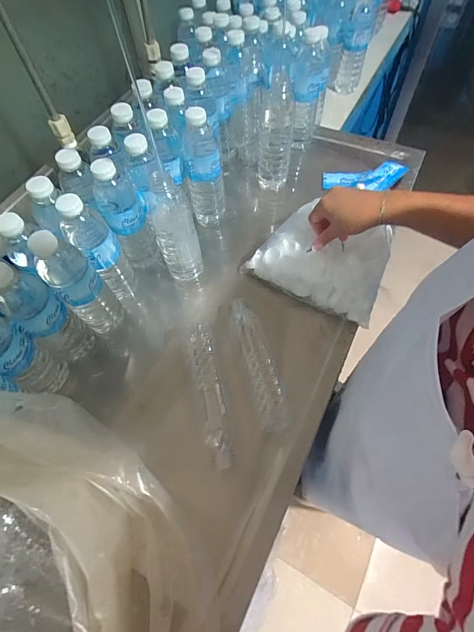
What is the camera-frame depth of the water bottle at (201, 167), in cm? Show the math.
Opposite edges: (195, 106), (211, 227)
Actual size across the line of sight: about 21.4 cm
Size in pixels = sqrt((211 - 195)^2 + (227 - 106)^2) = 122 px
Focal length: about 330 px
Distance from the camera = focal length * actual size / size in pixels = 330 * 21.4 / 122 = 57.9 cm
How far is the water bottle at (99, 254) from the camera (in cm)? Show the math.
Opposite edges: (55, 202), (143, 304)
Actual size across the line of sight: about 20.7 cm
Size in pixels = sqrt((143 - 55)^2 + (304 - 202)^2) = 135 px
Distance from the camera = focal length * actual size / size in pixels = 330 * 20.7 / 135 = 50.6 cm
